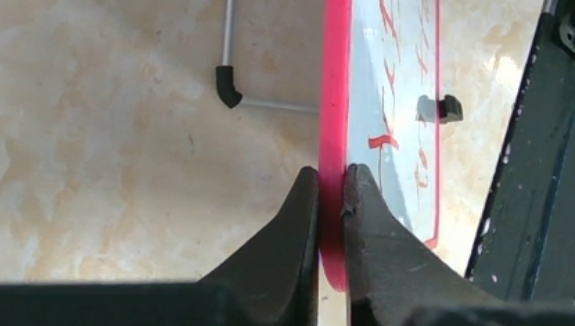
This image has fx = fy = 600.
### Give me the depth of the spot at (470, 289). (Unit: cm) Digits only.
7.7

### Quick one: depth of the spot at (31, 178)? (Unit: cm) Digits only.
31.2

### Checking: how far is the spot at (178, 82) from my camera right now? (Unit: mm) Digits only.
350

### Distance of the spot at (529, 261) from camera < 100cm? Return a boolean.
True

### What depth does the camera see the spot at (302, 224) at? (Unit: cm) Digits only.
10.5

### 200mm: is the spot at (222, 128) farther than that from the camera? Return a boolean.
True

